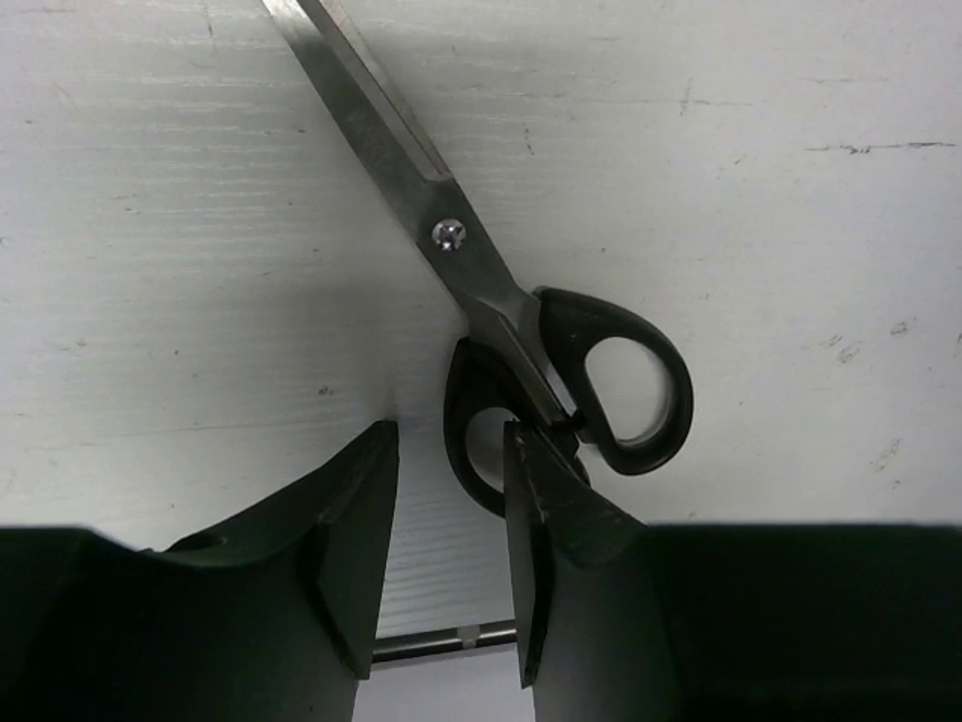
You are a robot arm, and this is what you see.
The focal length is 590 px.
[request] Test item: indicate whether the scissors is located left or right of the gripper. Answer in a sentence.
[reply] With the gripper as reference, the scissors sits to the right.
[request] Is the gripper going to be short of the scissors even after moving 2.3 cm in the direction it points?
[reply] no
